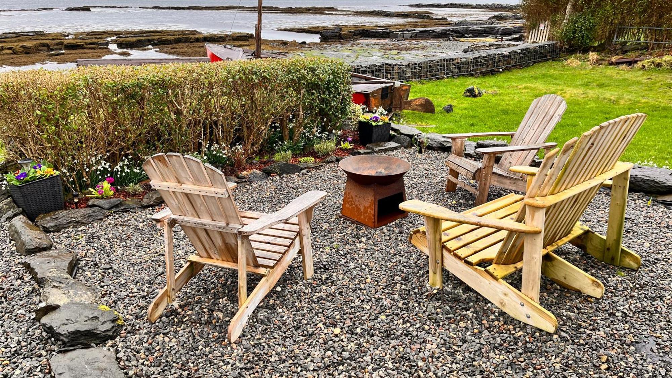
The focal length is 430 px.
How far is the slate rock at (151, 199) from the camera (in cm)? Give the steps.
Edge pixels: (141, 201), (163, 201)
Real span ≈ 23.3 cm
Apparent span = 163 − 141 = 22 px
Depth = focal length × real span / apparent span = 430 × 23.3 / 22 = 455.4 cm
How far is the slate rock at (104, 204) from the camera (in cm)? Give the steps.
Edge pixels: (87, 202), (122, 201)
Real span ≈ 34.5 cm
Apparent span = √((122 − 87)² + (202 − 201)²) = 35 px
Depth = focal length × real span / apparent span = 430 × 34.5 / 35 = 423.9 cm
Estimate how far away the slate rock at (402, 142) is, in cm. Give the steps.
Edge pixels: (393, 137), (410, 146)
Real span ≈ 29.6 cm
Apparent span = √((410 − 393)² + (146 − 137)²) = 19 px
Depth = focal length × real span / apparent span = 430 × 29.6 / 19 = 669.9 cm
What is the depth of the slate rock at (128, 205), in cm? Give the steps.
Edge pixels: (111, 208), (142, 206)
Real span ≈ 30.6 cm
Apparent span = √((142 − 111)² + (208 − 206)²) = 31 px
Depth = focal length × real span / apparent span = 430 × 30.6 / 31 = 424.5 cm
